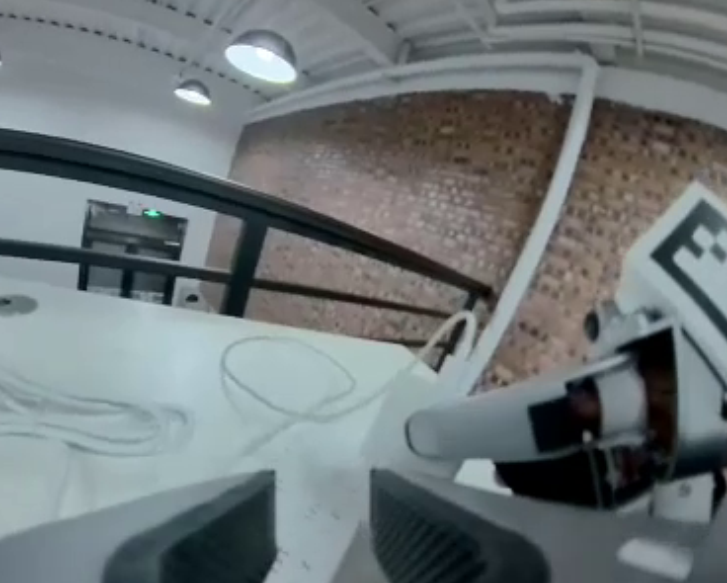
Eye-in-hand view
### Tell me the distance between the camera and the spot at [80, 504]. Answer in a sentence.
The distance from the camera to the spot at [80, 504] comes out to 0.10 metres.

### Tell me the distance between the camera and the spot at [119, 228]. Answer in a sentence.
The distance from the camera to the spot at [119, 228] comes out to 4.10 metres.

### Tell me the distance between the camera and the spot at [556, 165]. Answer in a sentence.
The distance from the camera to the spot at [556, 165] comes out to 1.66 metres.

